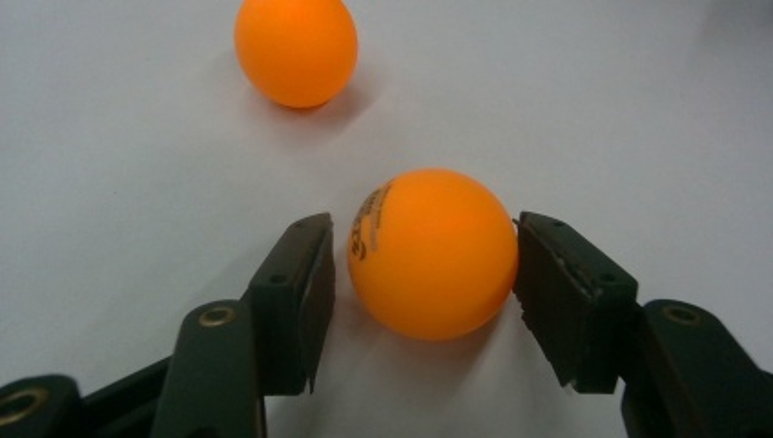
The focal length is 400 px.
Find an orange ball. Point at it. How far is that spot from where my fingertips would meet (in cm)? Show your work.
Where the fingertips would meet: pixel (420, 245), depth ≈ 11.4 cm
Orange ball: pixel (432, 239), depth ≈ 6.8 cm
Ahead = object depth - fingertip depth = 6.8 - 11.4 = -4.6 cm
Right of the fingertips ≈ -0.2 cm
Down from the fingertips ≈ -0.4 cm
Total distance = √(ahead² + right² + down²) = √((-4.6)² + (-0.2)² + (-0.4)²) = 4.6 cm
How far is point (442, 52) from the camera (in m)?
0.169
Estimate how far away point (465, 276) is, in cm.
6.9
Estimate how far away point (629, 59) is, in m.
0.182
